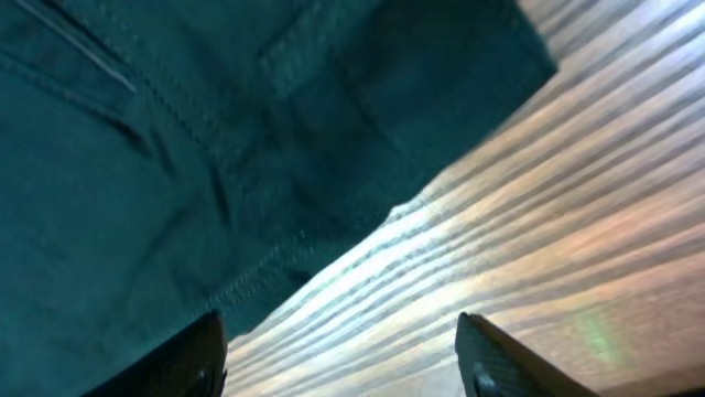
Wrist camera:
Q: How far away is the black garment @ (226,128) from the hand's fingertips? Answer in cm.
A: Approximately 7.2 centimetres
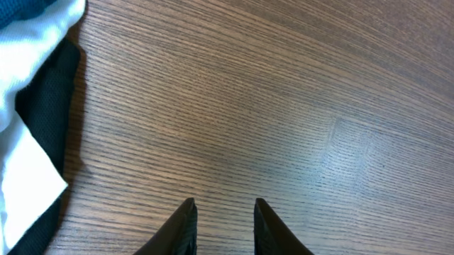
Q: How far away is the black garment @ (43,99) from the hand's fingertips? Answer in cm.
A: Approximately 9.0 centimetres
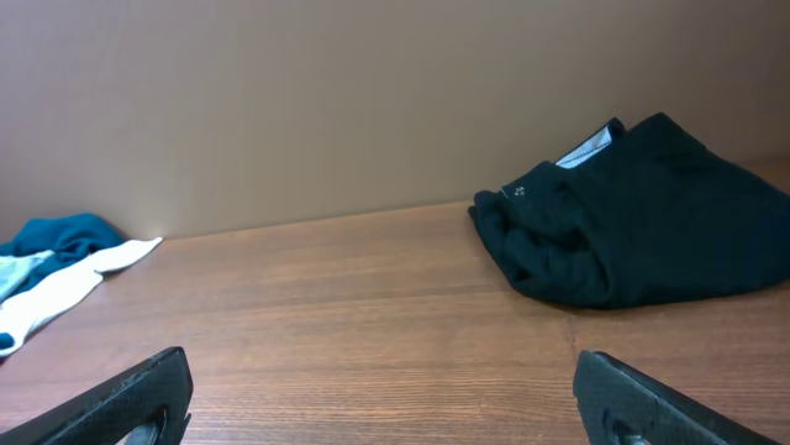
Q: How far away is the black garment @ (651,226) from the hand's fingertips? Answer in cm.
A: Approximately 38.0 centimetres
